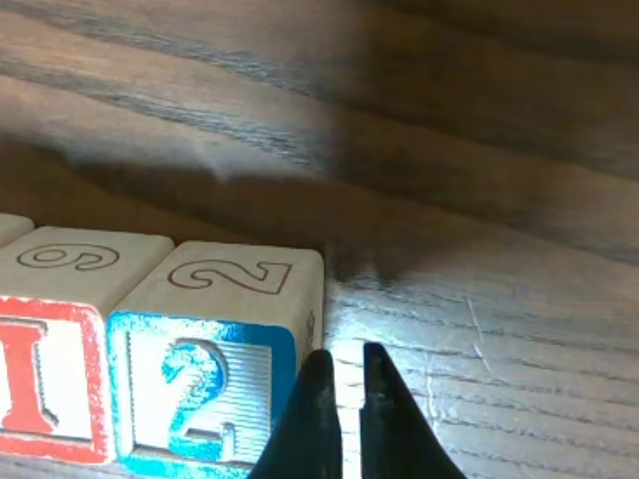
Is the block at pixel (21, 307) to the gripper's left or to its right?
The answer is left.
